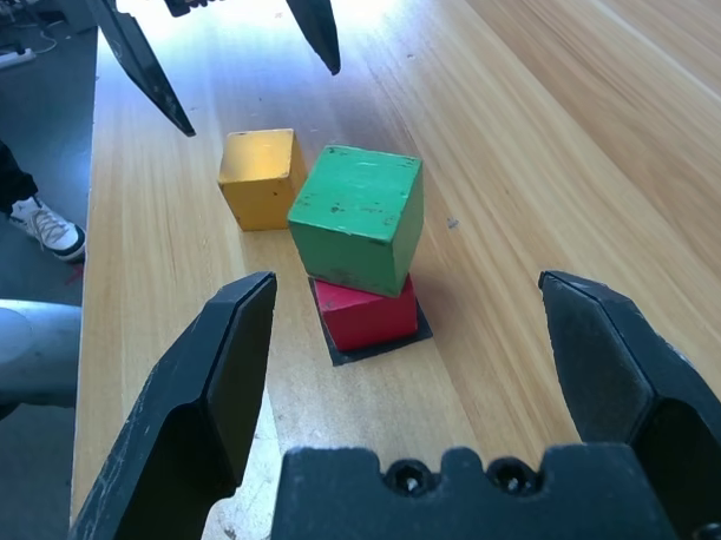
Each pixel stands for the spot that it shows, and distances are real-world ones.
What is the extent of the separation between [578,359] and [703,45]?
0.342 metres

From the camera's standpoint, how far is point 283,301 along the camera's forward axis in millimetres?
246

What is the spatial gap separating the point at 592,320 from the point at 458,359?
0.125 m

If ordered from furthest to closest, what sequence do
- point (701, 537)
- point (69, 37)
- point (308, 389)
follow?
point (69, 37)
point (308, 389)
point (701, 537)

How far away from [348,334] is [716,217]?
203mm

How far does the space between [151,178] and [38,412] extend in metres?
1.071

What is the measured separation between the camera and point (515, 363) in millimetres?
212

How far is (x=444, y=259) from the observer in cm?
24.9

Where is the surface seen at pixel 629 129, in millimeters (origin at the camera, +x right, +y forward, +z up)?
(167, 286, 88)

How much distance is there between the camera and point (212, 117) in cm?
33.9

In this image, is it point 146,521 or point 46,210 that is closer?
point 146,521

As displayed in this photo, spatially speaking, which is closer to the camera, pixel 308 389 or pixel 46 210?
pixel 308 389

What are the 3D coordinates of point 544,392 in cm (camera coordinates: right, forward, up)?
(8.1, 20.2, -5.3)

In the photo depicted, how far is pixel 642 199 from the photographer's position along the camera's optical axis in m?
0.255

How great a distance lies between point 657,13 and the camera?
34.8 cm

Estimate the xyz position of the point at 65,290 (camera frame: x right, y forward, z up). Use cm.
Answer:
(-83.9, 131.0, -5.9)

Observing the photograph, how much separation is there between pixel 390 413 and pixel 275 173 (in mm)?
134

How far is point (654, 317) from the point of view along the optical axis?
8.48 inches

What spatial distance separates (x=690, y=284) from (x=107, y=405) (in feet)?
0.942

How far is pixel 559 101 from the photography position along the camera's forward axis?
0.309m

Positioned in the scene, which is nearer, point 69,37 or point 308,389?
point 308,389

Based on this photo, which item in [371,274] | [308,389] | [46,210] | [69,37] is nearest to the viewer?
[371,274]

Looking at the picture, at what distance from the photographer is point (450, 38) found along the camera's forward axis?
0.367 meters
